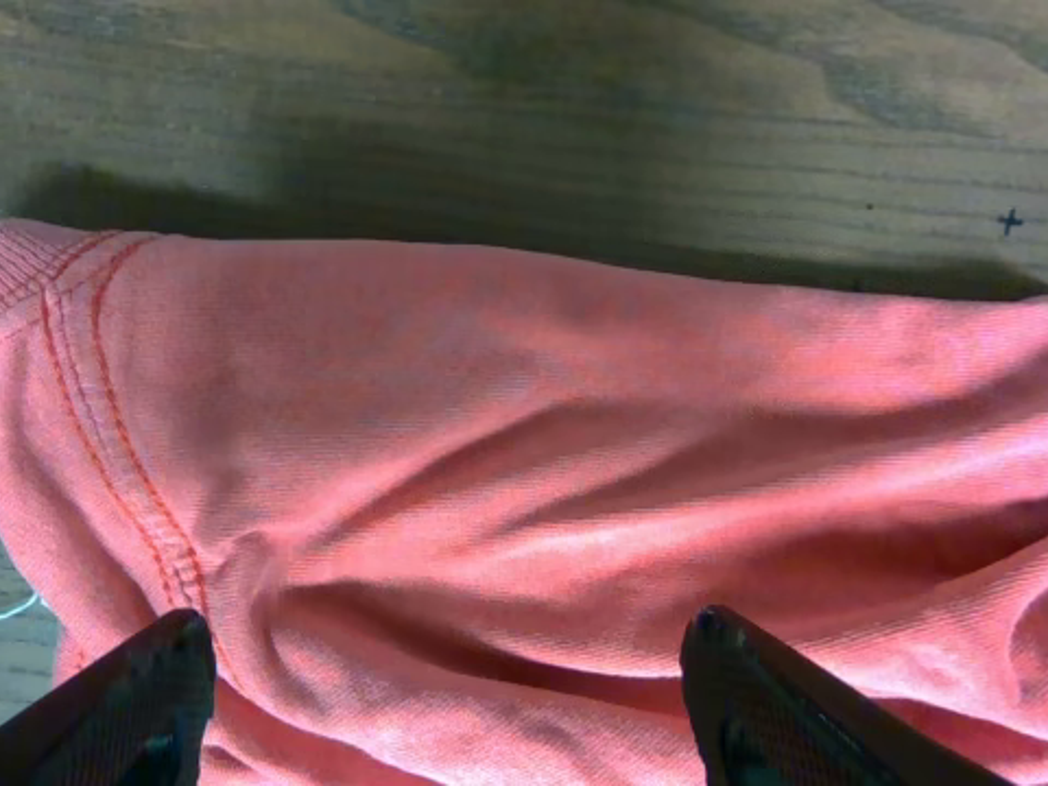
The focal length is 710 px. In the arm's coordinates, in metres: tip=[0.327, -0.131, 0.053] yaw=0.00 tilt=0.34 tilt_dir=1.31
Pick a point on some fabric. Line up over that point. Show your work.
Fabric: at (442, 457)
Spot straight below the gripper: (423, 533)
Offset right in the image ≈ 0.003 m
Offset up in the image ≈ 0.015 m
Image right, in the arm's axes = (cos(yaw), sin(yaw)) = (cos(0.00), sin(0.00)) = (1.000, 0.000)
Image up, in the arm's axes = (-sin(yaw), cos(yaw)) = (0.000, 1.000)
Move = offset right × image right + offset up × image up = 0.003 × (1.000, 0.000) + 0.015 × (0.000, 1.000) = (0.003, 0.015) m
New position = tip + move = (0.327, -0.131) + (0.003, 0.015) = (0.330, -0.116) m
Length of the move = √(0.003² + 0.015²) = 0.015 m
Lined up to begin with (within 0.02 m)? 0.015 < 0.02, so yes
